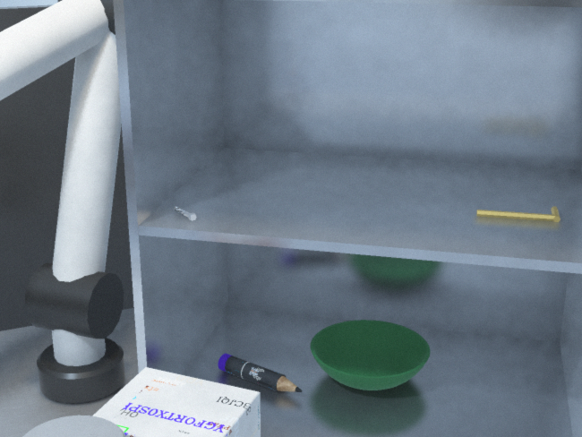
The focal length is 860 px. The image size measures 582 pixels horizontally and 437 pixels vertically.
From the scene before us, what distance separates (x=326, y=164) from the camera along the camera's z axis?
91.4 cm

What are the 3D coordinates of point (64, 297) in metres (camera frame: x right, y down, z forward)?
(-0.220, 0.077, 0.830)

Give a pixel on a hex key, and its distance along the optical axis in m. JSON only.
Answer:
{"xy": [521, 215], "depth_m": 0.755}

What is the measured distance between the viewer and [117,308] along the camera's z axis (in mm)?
873

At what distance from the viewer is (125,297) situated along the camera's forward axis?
1240 mm

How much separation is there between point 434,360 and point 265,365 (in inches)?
7.16

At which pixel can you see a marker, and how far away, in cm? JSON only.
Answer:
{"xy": [256, 373], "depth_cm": 87.0}

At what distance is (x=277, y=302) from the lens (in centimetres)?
102.7

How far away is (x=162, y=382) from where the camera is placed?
718 millimetres

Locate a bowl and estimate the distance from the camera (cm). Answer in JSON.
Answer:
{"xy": [370, 354], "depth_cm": 92.7}

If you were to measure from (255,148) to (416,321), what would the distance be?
273 millimetres

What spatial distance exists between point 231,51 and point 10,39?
26.1cm

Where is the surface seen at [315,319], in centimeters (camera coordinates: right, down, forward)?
(2.9, 11.9, 101.6)

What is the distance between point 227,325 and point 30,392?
23.5 centimetres

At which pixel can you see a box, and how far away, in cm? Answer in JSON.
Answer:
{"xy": [188, 432], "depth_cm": 65.1}

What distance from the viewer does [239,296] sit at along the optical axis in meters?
1.036

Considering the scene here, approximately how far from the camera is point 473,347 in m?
0.952

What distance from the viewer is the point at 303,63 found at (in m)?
0.922
